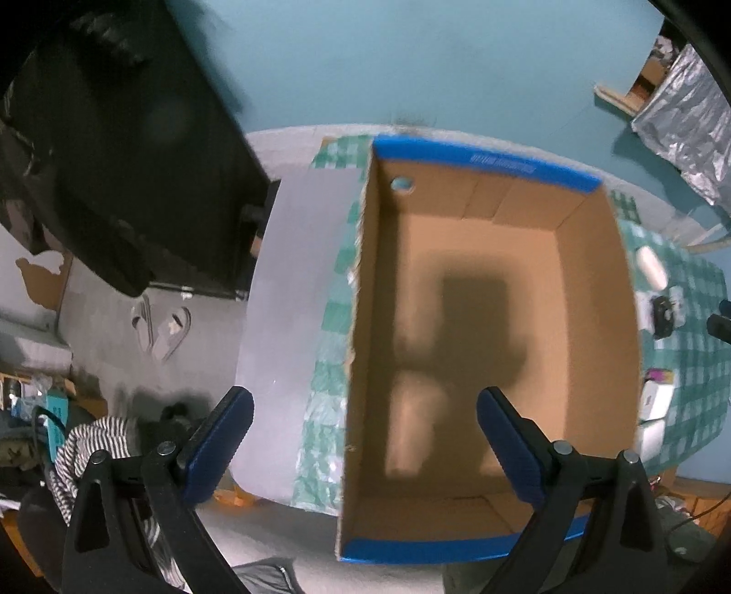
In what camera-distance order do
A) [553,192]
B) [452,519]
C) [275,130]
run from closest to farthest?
1. [452,519]
2. [553,192]
3. [275,130]

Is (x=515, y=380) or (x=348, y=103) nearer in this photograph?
(x=515, y=380)

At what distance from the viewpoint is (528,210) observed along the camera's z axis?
0.24 m

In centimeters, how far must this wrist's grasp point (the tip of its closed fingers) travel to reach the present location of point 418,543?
13.1

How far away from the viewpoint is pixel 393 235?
28.4 centimetres

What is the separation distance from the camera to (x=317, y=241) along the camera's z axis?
0.954 feet

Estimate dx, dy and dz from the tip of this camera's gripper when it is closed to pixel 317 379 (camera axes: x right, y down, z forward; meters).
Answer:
(-0.042, 0.033, 0.125)

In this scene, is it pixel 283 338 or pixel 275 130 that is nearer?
pixel 283 338

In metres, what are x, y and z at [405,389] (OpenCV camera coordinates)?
(0.040, 0.075, 0.248)

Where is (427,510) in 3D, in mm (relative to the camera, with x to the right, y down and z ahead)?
(56, 176, 192)

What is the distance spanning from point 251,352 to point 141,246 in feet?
1.59

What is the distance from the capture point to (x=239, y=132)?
0.70 metres

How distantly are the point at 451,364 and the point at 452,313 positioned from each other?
4.9 centimetres

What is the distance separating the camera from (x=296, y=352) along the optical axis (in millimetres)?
264

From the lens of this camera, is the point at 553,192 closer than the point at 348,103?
Yes

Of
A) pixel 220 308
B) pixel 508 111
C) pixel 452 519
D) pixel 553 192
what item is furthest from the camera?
pixel 220 308

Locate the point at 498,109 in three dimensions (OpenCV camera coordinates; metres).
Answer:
(0.361, -0.525, 0.537)

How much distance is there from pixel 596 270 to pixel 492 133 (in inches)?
25.72

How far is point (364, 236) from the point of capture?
0.18 m

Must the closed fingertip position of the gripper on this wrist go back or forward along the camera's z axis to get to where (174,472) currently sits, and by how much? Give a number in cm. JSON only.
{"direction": "back", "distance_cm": 7.4}

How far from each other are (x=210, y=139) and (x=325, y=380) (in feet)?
2.37

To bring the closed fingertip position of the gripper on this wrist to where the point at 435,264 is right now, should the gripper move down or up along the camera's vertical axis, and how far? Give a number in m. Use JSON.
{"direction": "up", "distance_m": 0.078}

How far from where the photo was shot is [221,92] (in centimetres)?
54.4

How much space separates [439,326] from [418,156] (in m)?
0.16

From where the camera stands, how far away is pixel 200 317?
1031 mm

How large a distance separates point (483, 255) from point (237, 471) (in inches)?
13.64

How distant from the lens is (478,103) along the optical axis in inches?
21.24
